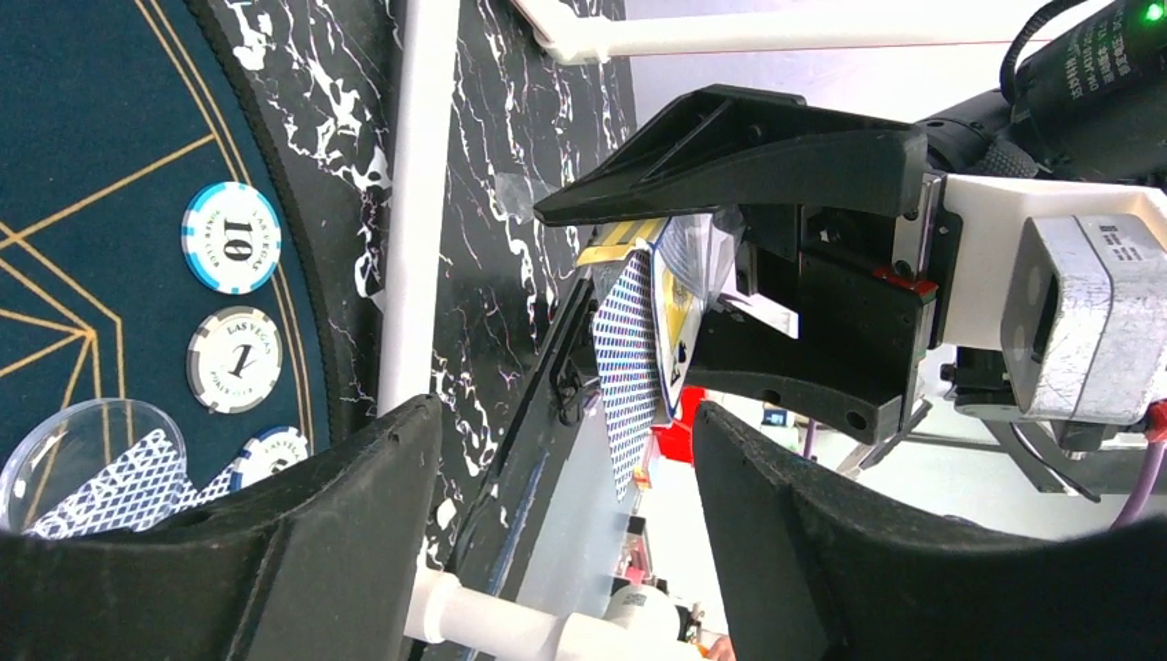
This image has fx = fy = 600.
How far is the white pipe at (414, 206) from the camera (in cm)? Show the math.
Real size ≈ 2.5 cm
Edge pixels: (393, 205), (443, 209)
Size in pixels = sqrt((443 - 393)^2 + (209 - 205)^2) = 50 px
Depth = focal length * real size / size in pixels = 600 * 2.5 / 50 = 30.0 cm
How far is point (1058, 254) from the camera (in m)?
0.14
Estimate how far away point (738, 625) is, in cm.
10.6
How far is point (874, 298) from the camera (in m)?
0.20
